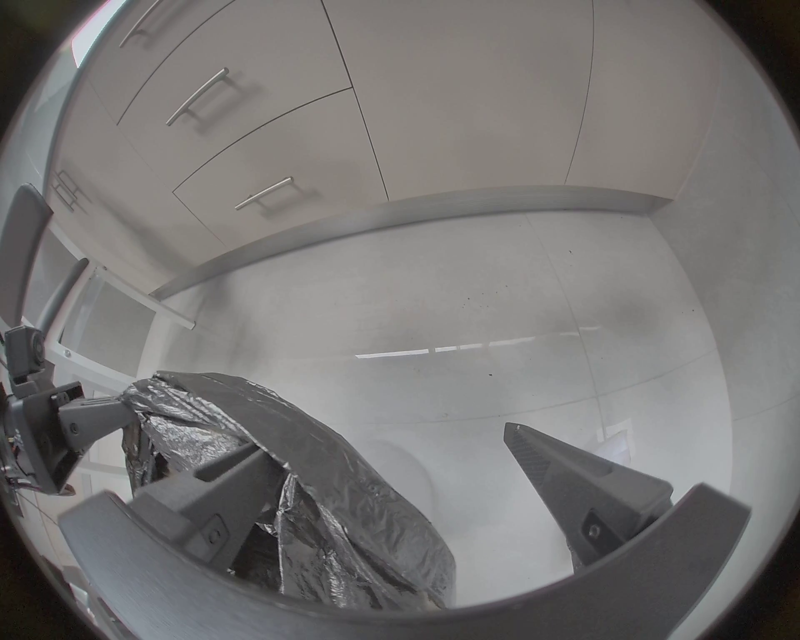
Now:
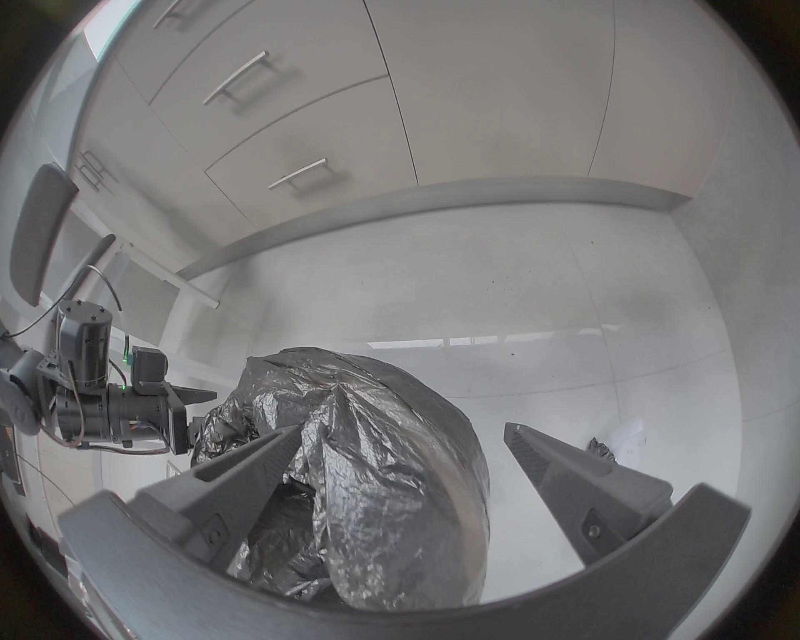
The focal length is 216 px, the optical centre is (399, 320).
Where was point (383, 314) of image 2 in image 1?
[356, 336]
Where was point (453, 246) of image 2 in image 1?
[427, 261]
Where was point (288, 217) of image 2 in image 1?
[258, 236]
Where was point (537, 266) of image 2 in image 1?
[514, 279]
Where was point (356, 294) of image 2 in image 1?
[329, 315]
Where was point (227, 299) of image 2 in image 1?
[203, 319]
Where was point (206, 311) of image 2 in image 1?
[182, 333]
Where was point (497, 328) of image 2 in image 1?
[473, 347]
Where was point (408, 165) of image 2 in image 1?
[377, 180]
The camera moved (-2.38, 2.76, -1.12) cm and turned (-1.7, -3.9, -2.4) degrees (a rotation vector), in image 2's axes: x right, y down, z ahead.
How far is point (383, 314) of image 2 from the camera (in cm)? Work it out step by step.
In image 1: (356, 336)
Lens distortion: small
With the camera's turn undone = (356, 336) rotated by (1.7, 3.9, 2.4) degrees = (371, 328)
Shift in y = 328 - 314 = 14 px
Pixels from centre = 328 - 320 = 8 px
Depth = (focal length × move down - pixels from centre × move ahead) / shift = (216 × 2.76 - 8 × (-1.12)) / 14 = (596.16 - (-8.96)) / 14 = 605.12 / 14 = 43.2 cm
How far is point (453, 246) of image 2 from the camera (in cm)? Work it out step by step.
In image 1: (427, 261)
Lens distortion: small
With the camera's turn undone = (427, 261) rotated by (1.7, 3.9, 2.4) degrees = (445, 255)
Shift in y = 255 - 246 = 9 px, too small to triangulate
Estimated depth ≈ 46.3 cm
